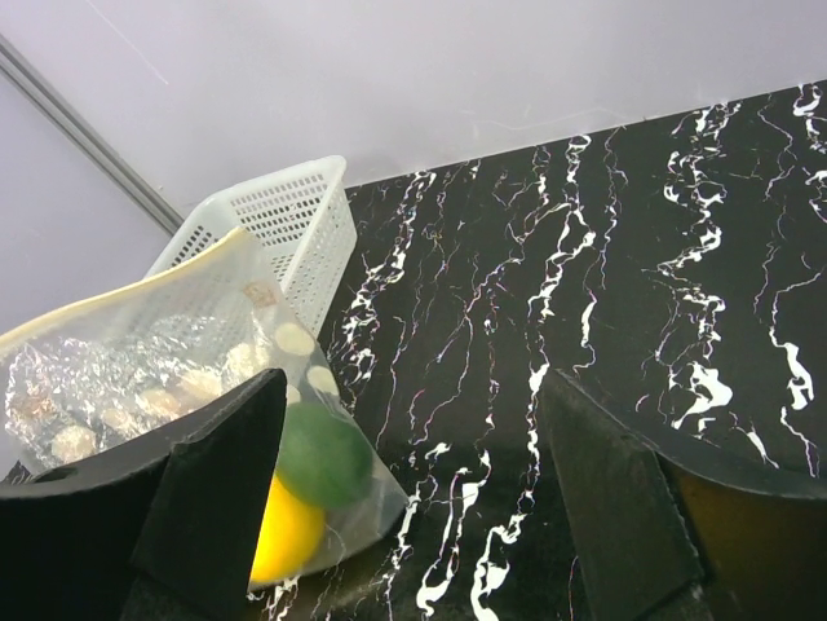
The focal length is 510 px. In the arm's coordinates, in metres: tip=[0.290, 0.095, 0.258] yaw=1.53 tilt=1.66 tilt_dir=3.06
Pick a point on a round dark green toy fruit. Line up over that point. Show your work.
Round dark green toy fruit: at (326, 456)
Going straight down, the gripper lands at: (587, 608)
Offset right in the image ≈ -0.128 m
Offset up in the image ≈ 0.080 m
Image right, in the arm's axes = (cos(yaw), sin(yaw)) = (cos(1.53), sin(1.53)) = (0.041, 0.999)
Image up, in the arm's axes = (-sin(yaw), cos(yaw)) = (-0.999, 0.041)
Move = offset right × image right + offset up × image up = -0.128 × (0.041, 0.999) + 0.080 × (-0.999, 0.041) = (-0.085, -0.125) m
Target = tip + move = (0.290, 0.095) + (-0.085, -0.125) = (0.205, -0.030) m
Distance to move = √((-0.085)² + (-0.125)²) = 0.151 m
Already lined up (within 0.02 m)? 0.151 ≥ 0.02, so no
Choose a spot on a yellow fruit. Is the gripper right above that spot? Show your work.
Yellow fruit: at (291, 533)
Going straight down, the gripper lands at: (587, 608)
Offset right in the image ≈ -0.165 m
Offset up in the image ≈ 0.044 m
Image right, in the arm's axes = (cos(yaw), sin(yaw)) = (cos(1.53), sin(1.53)) = (0.041, 0.999)
Image up, in the arm's axes = (-sin(yaw), cos(yaw)) = (-0.999, 0.041)
Move = offset right × image right + offset up × image up = -0.165 × (0.041, 0.999) + 0.044 × (-0.999, 0.041) = (-0.051, -0.163) m
Target = tip + move = (0.290, 0.095) + (-0.051, -0.163) = (0.239, -0.068) m
Distance to move = √((-0.051)² + (-0.163)²) = 0.171 m
Lined up (within 0.02 m)? 0.171 ≥ 0.02, so no
